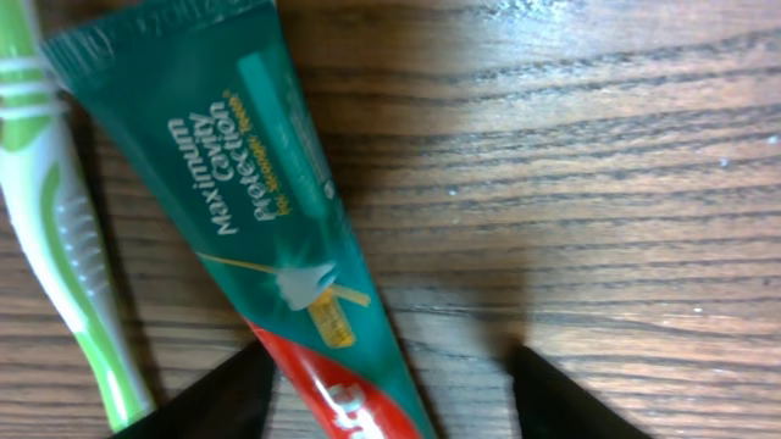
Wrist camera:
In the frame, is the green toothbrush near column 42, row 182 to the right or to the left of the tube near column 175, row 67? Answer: left
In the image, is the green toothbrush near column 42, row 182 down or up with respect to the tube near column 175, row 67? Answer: down
